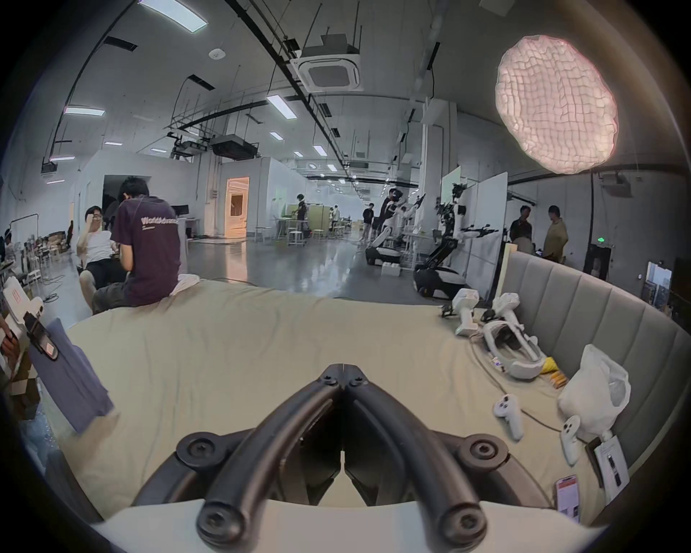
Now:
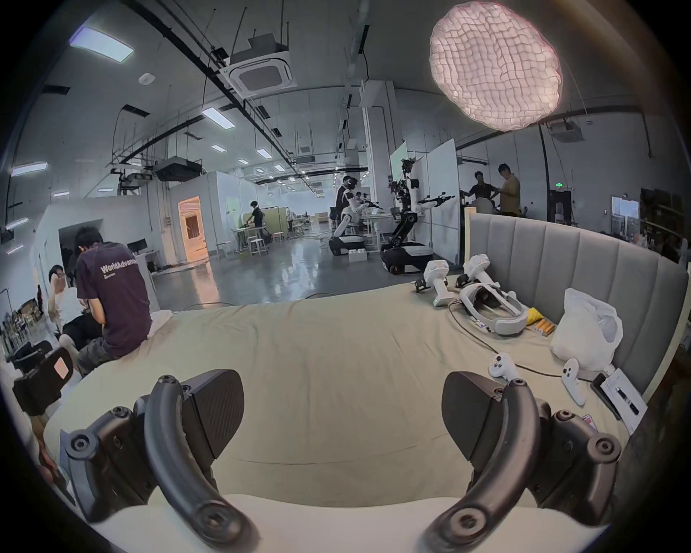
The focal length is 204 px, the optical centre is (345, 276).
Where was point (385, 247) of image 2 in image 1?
[419, 267]
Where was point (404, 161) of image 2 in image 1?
[455, 185]
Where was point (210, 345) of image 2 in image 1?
[230, 317]
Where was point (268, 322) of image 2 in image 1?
[291, 310]
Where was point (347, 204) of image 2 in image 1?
[389, 216]
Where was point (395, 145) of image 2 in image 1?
[449, 168]
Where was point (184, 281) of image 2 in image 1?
[217, 254]
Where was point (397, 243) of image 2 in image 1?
[432, 266]
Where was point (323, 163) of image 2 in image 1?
[375, 172]
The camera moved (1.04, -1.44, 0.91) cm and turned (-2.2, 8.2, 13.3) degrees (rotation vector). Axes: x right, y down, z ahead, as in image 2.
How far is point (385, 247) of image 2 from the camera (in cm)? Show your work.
Match in image 1: (419, 267)
Lens distortion: small
With the camera's turn undone = (419, 267) rotated by (2.2, -8.2, -13.3) degrees = (383, 247)
Parallax in x = 383 - 385 = -2 px, too small to triangulate
Estimated depth ≈ 277.7 cm
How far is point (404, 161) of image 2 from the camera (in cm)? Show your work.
Match in image 1: (455, 185)
Lens distortion: too large to triangulate
Estimated depth ≈ 237.4 cm
